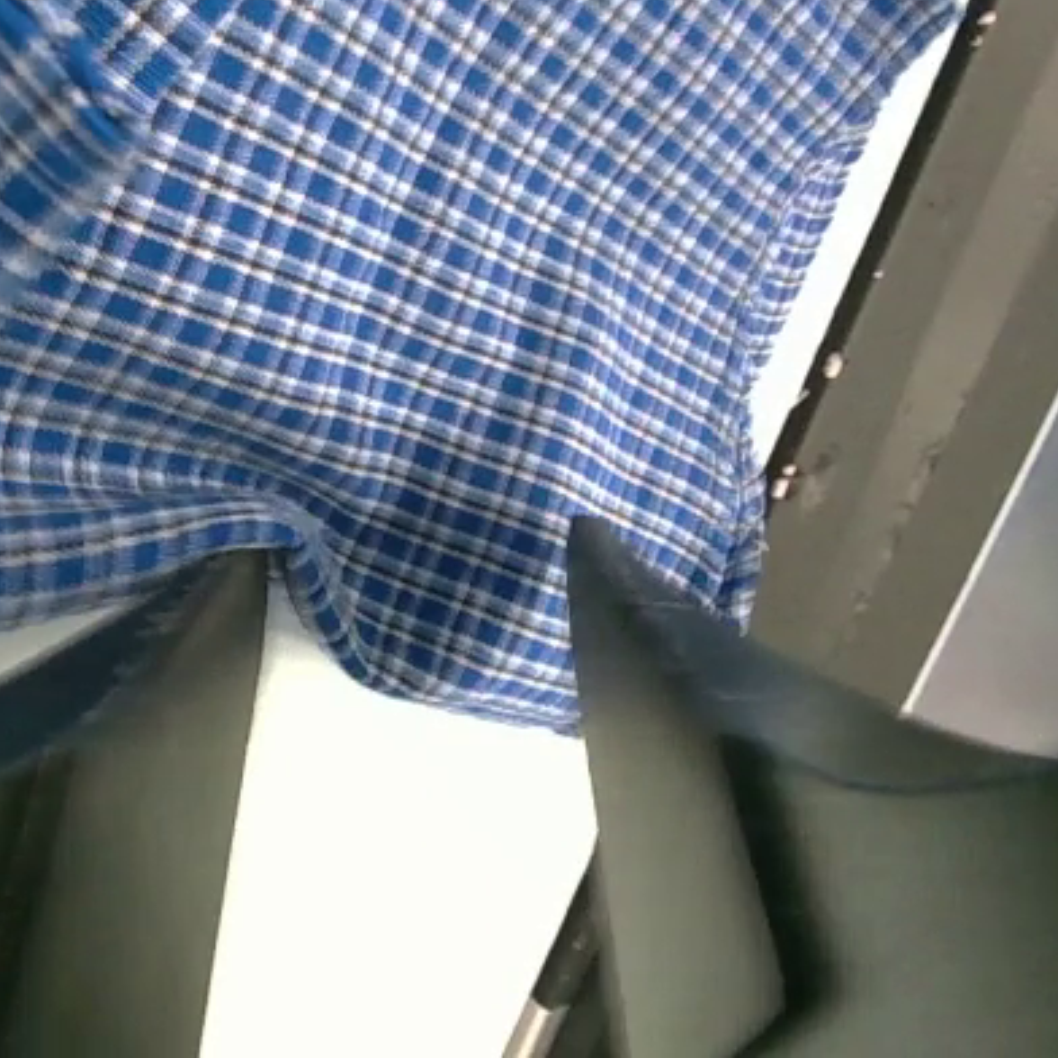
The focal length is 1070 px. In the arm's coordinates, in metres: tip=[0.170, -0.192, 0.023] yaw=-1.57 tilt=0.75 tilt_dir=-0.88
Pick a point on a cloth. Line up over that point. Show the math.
Cloth: at (365, 287)
Spot straight below the gripper: (341, 476)
Offset right in the picture ≈ 0.006 m
Offset up in the picture ≈ 0.029 m
Picture right, in the arm's axes = (cos(yaw), sin(yaw)) = (cos(-1.57), sin(-1.57)) = (0.001, -1.000)
Picture up, in the arm's axes = (-sin(yaw), cos(yaw)) = (1.000, 0.001)
Move = offset right × picture right + offset up × picture up = 0.006 × (0.001, -1.000) + 0.029 × (1.000, 0.001) = (0.029, -0.006) m
New position = tip + move = (0.170, -0.192) + (0.029, -0.006) = (0.199, -0.198) m
Distance to move = √(0.029² + (-0.006)²) = 0.030 m
Lined up to begin with (within 0.02 m)? 0.030 ≥ 0.02, so no
